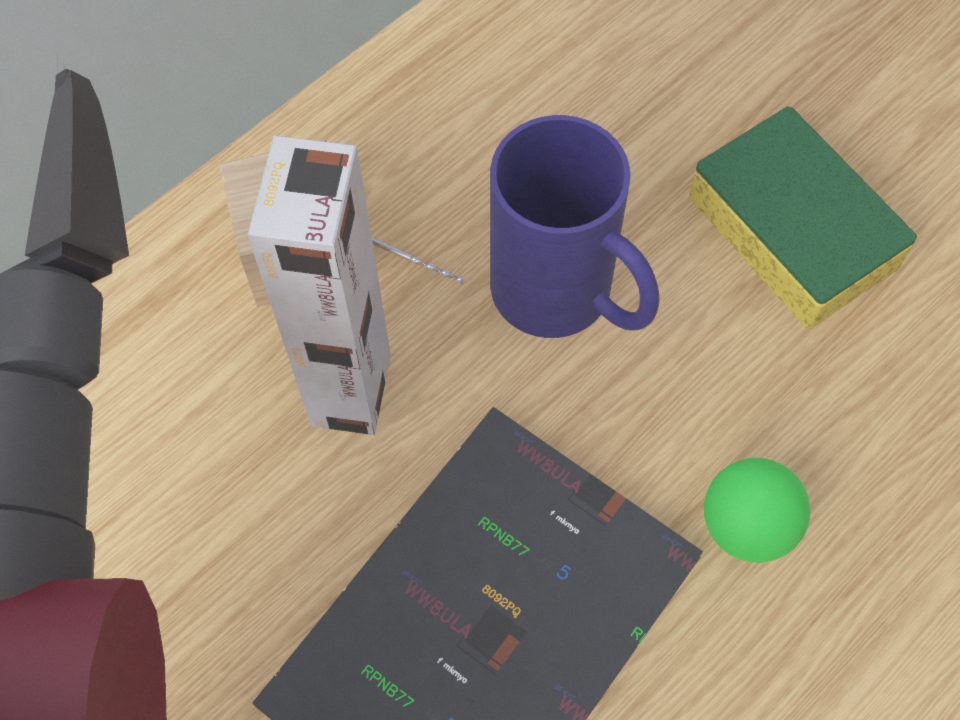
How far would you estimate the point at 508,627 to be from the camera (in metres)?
0.646

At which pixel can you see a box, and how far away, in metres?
(323,280), 0.545 metres

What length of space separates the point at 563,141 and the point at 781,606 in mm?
262

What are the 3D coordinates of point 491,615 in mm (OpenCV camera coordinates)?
(6, 128, 649)

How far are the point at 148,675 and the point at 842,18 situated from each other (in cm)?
59.4

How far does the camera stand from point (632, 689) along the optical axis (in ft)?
2.113

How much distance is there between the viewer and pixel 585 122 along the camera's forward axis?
25.57 inches

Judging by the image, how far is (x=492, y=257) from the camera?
69.4 cm

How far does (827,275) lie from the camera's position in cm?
70.1

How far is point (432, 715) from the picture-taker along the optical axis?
0.628 metres

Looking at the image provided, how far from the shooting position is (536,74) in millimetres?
803

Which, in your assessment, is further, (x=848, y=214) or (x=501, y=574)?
(x=848, y=214)

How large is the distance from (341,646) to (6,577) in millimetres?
240

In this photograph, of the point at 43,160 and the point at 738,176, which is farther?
the point at 738,176

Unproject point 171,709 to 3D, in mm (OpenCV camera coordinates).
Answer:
(-152, 173, 641)

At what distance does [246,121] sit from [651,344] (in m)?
0.809

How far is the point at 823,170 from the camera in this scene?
72.9cm

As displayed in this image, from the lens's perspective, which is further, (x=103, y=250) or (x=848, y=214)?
(x=848, y=214)
